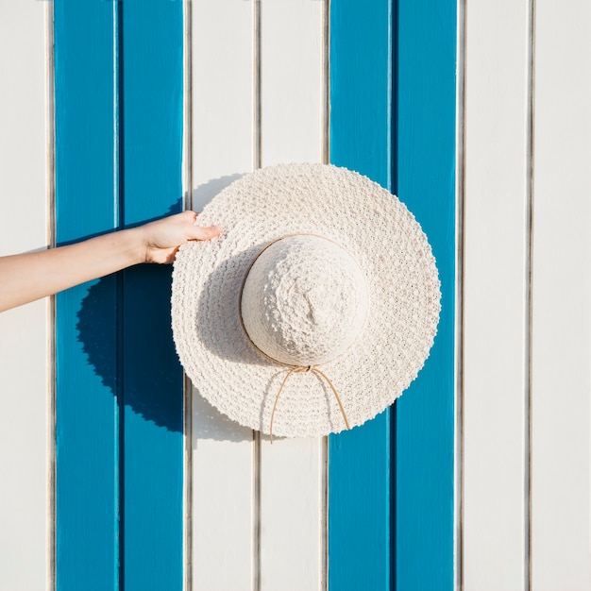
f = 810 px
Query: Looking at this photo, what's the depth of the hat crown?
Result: It's about 3.9 ft away.
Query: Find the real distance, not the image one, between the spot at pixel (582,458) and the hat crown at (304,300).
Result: approx 2.0 ft
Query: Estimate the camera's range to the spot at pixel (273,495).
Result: The camera is 4.6 ft from the spot at pixel (273,495).
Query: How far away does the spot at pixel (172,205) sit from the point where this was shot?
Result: Estimated at 4.6 ft.
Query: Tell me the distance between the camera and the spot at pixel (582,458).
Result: Maybe 4.6 ft.
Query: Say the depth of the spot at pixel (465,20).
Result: I'd estimate 4.6 ft.
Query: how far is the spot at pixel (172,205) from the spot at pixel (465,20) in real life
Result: Around 2.0 ft.
